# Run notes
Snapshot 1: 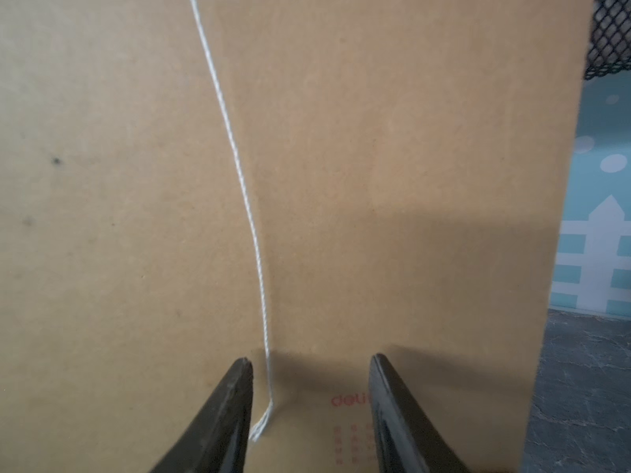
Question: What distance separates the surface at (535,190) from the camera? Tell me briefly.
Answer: The surface at (535,190) sits 94 mm from the camera.

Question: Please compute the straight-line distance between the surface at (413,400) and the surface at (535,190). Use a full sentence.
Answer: The distance separating the surface at (413,400) and the surface at (535,190) is roughly 78 mm.

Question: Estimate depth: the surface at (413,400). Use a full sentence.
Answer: Relative to the camera, the surface at (413,400) sits at a depth of 77 mm.

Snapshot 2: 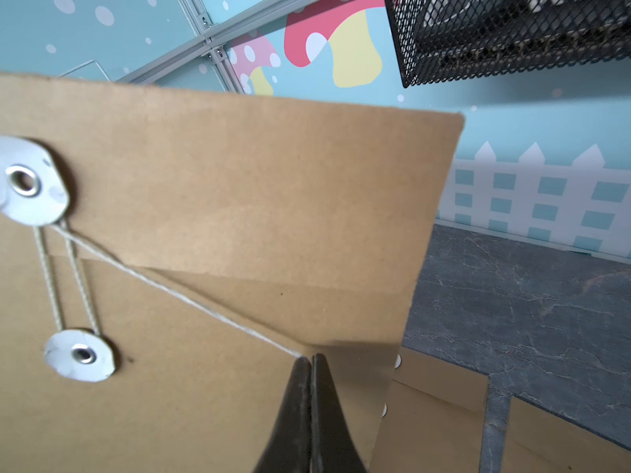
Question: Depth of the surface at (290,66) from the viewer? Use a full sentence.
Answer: From the lens, the surface at (290,66) is about 548 mm away.

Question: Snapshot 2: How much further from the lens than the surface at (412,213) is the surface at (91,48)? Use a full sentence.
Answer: How much farther the surface at (91,48) is than the surface at (412,213) from the camera: 395 mm.

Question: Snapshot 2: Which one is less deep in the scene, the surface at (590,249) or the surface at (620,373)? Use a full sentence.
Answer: Comparing the surface at (590,249) and the surface at (620,373), the smaller distance from the camera belongs to the surface at (620,373).

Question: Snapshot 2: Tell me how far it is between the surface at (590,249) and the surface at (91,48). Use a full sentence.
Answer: Measured point to point, the surface at (590,249) and the surface at (91,48) are 927 mm apart.

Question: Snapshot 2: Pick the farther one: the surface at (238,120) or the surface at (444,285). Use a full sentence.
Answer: Comparing the surface at (238,120) with the surface at (444,285), the object at greater depth is the surface at (444,285).

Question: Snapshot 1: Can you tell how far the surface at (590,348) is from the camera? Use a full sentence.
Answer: The surface at (590,348) appears at a camera distance of 350 mm.

